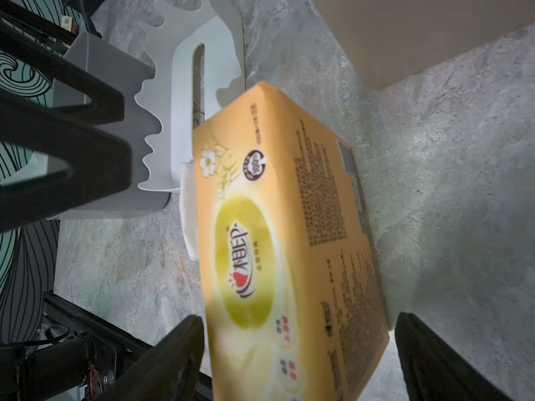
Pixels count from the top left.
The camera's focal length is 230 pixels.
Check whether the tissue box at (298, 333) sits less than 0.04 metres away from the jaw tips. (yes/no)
yes
